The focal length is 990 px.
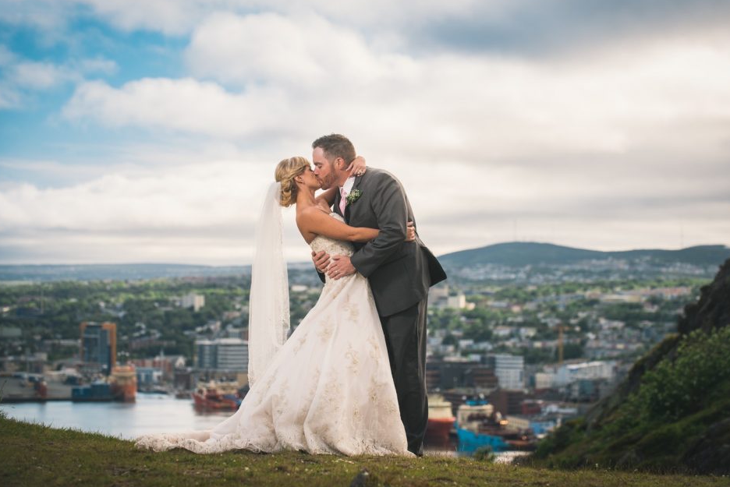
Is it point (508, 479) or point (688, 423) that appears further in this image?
point (688, 423)

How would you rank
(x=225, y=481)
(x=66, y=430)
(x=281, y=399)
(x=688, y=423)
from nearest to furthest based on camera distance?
(x=225, y=481) < (x=281, y=399) < (x=66, y=430) < (x=688, y=423)

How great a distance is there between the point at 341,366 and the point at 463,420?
7351 centimetres

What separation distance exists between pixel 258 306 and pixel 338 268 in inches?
40.0

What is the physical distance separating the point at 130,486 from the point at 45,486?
52 centimetres

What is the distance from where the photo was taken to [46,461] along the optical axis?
265 inches

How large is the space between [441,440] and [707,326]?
78.3ft

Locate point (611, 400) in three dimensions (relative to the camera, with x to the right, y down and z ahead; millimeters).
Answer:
(7326, 4668, 29353)

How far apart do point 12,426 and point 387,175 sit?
13.3ft

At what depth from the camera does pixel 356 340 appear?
753 centimetres

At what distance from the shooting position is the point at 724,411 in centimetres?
1680

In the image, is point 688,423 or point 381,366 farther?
point 688,423

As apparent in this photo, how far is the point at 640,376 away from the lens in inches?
1095

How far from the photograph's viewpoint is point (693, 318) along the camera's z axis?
1052 inches

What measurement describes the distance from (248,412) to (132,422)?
5648 centimetres

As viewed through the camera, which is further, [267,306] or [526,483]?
[267,306]

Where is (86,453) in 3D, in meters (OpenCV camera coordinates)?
(-2.00, 1.51, 7.08)

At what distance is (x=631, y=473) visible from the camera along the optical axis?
747 centimetres

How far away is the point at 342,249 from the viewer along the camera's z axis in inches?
309

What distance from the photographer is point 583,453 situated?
2095 centimetres

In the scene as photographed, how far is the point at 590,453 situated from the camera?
66.4ft

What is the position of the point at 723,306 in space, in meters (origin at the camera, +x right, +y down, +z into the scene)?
(9.02, 1.59, 24.78)

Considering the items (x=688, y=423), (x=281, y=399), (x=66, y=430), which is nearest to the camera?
(x=281, y=399)
